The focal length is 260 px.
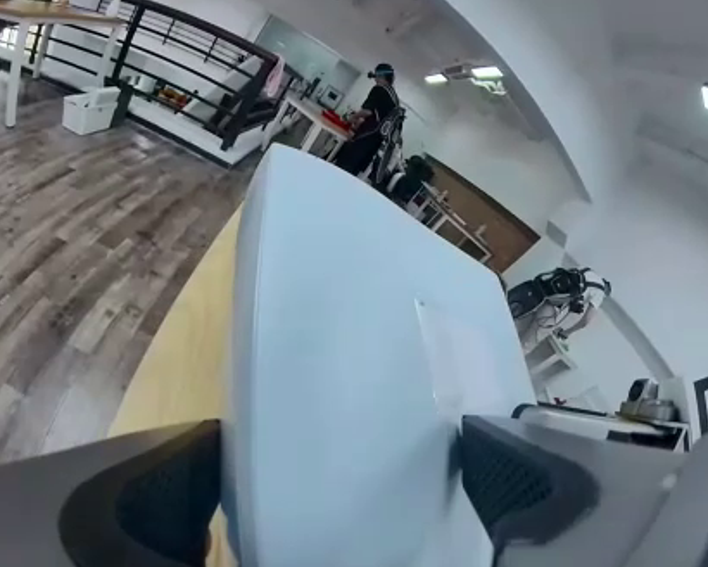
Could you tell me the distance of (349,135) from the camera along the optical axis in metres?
2.717

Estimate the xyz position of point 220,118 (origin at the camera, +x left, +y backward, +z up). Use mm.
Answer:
(1288, -2152, 1633)

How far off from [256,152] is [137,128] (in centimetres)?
129.8

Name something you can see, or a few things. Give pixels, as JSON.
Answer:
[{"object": "folder", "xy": [353, 431]}]

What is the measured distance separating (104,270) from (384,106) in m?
2.720

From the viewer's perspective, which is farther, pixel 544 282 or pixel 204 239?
pixel 544 282

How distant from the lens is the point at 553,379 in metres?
2.269

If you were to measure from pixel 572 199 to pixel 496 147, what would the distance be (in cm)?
257.4

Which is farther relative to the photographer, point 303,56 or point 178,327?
point 303,56

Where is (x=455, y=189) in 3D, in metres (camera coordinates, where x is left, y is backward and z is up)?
(-2.191, -5.342, 2.054)

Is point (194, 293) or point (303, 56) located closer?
point (194, 293)

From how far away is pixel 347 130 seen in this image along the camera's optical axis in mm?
2815

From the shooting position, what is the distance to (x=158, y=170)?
1.462 m

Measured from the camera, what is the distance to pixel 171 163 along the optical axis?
1.606 meters

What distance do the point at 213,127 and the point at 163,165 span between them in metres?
0.890

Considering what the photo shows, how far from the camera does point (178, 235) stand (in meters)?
1.239

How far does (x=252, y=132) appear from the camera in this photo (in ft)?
9.384

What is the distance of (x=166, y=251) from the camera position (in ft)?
3.686
